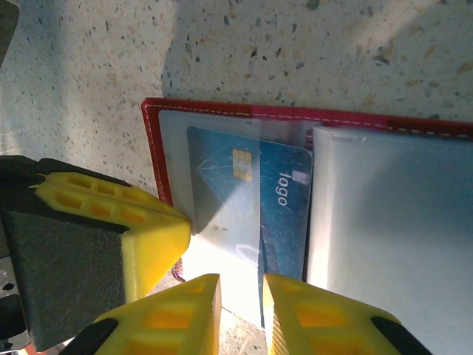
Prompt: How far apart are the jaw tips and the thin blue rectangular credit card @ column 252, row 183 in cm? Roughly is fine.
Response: 4 cm

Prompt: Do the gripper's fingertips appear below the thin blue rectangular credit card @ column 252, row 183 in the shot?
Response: yes

